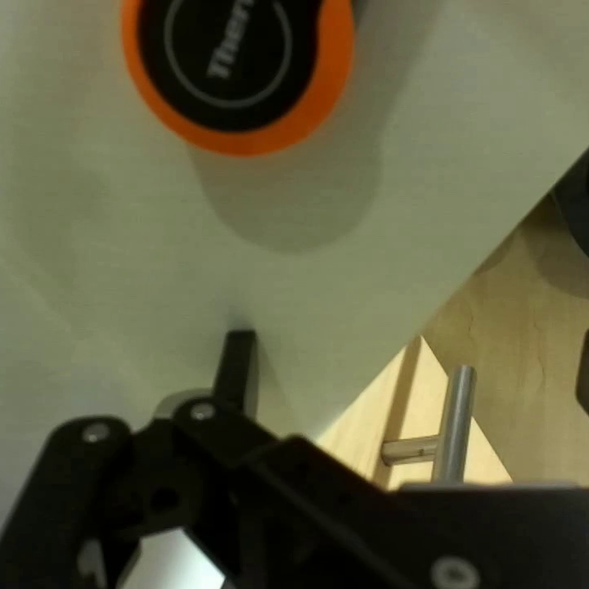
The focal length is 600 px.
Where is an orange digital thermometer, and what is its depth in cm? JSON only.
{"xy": [239, 62], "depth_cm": 10.5}
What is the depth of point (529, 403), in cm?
58.8
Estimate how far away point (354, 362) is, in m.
0.159
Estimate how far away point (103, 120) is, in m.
0.127
